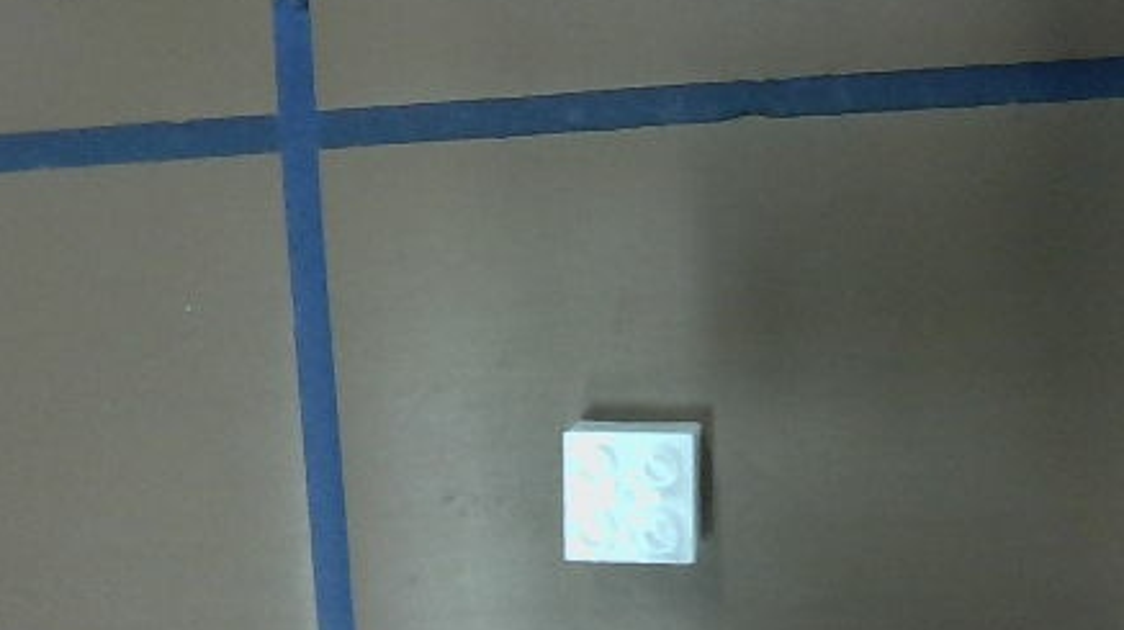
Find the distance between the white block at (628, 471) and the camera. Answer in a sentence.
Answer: Looking through the camera, the white block at (628, 471) is about 0.289 metres away.
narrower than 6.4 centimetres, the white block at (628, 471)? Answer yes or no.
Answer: yes
